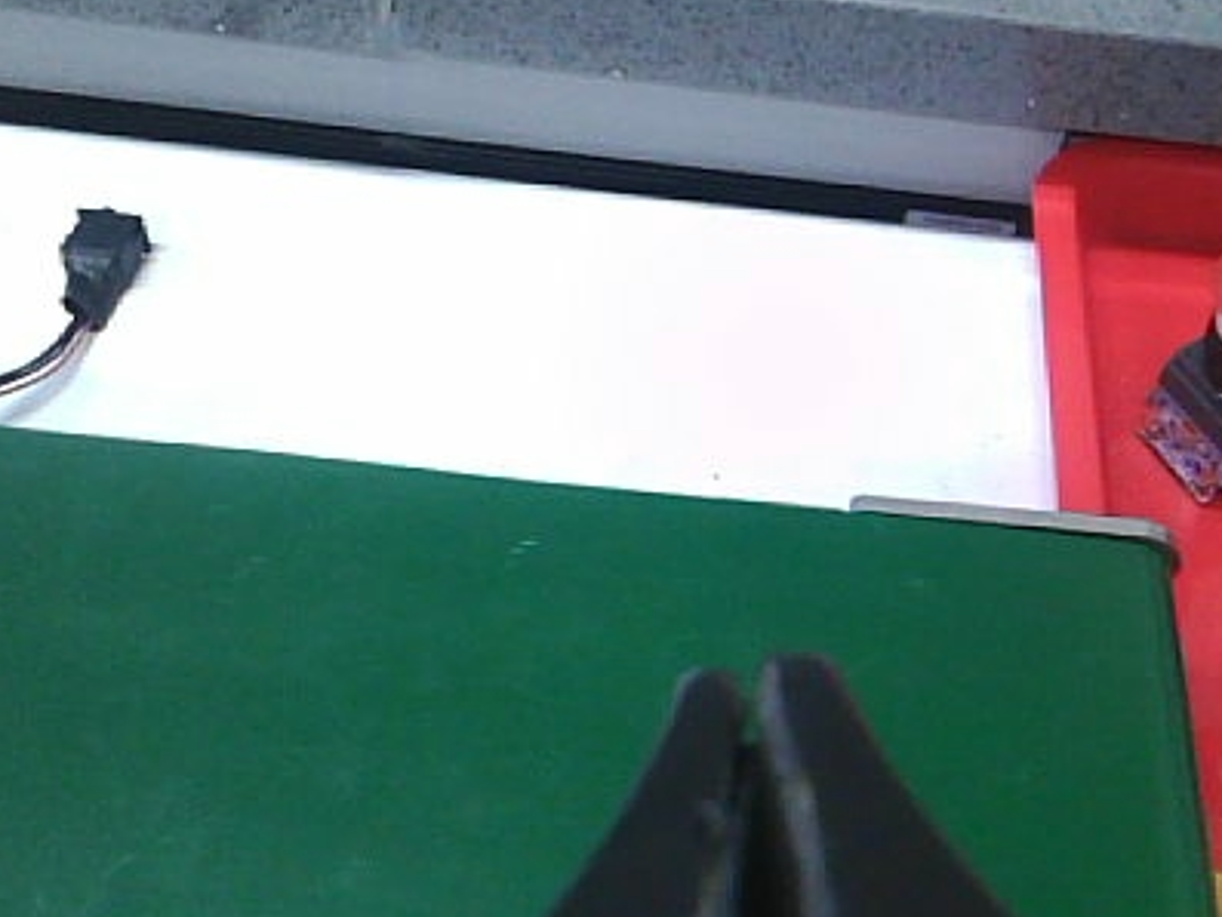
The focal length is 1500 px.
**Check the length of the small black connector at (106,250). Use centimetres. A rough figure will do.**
4

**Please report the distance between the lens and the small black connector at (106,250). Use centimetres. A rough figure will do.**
48

